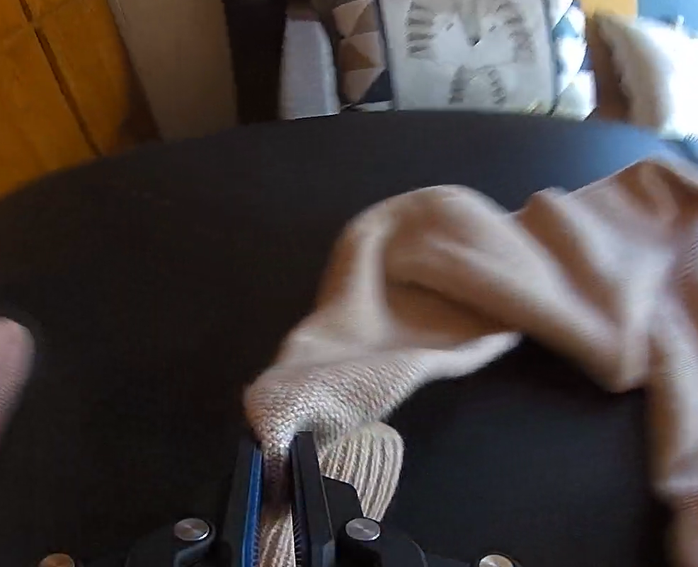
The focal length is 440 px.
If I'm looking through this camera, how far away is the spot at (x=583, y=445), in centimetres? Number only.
19.4

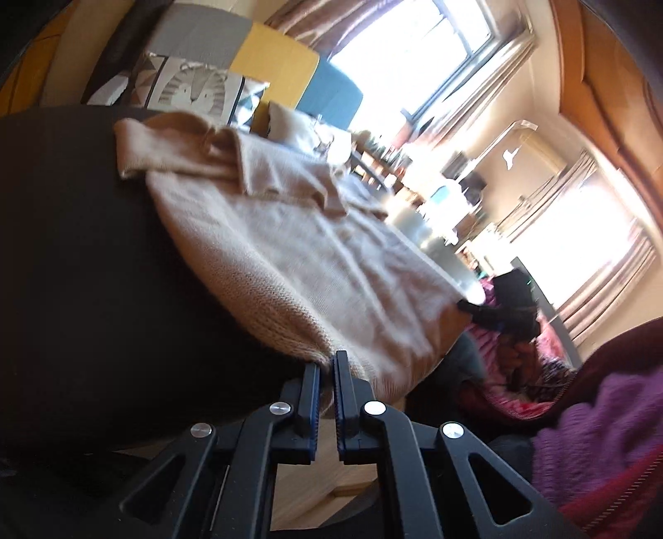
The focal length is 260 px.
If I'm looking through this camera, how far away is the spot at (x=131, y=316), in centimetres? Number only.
14.1

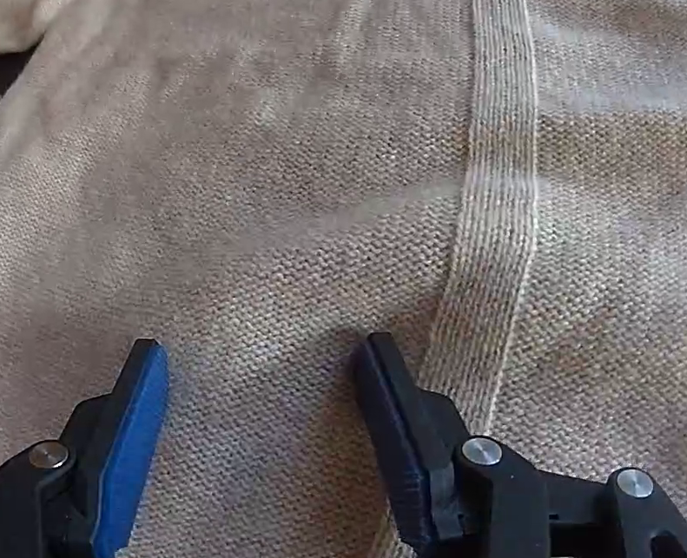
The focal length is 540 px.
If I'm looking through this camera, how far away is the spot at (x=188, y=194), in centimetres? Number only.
15.8

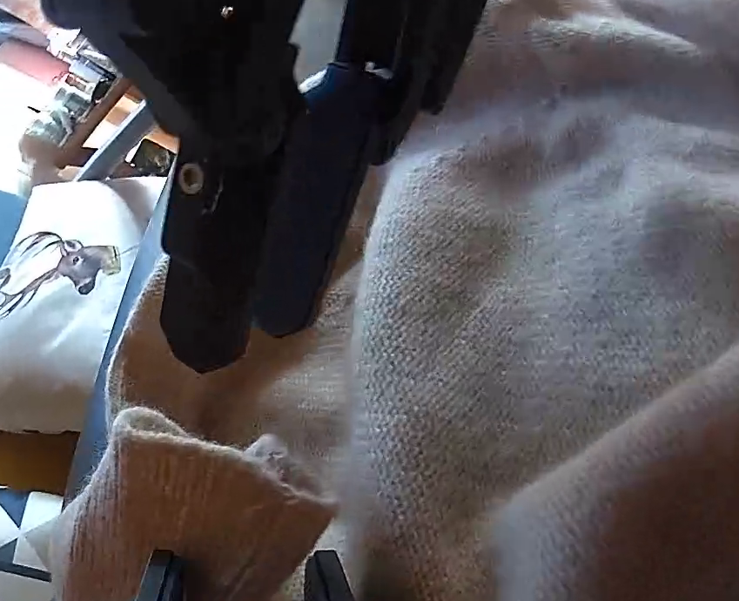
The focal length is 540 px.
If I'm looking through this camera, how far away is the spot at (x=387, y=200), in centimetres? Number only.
17.4

